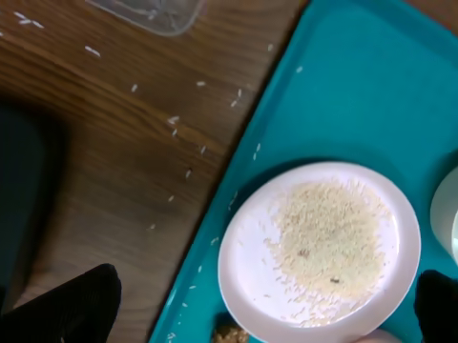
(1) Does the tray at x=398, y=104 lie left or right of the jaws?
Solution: Right.
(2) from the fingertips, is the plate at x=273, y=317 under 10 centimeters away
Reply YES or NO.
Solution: NO.
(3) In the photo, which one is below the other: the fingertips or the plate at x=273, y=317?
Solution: The plate at x=273, y=317.
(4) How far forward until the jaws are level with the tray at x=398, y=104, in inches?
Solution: 7.9 inches.
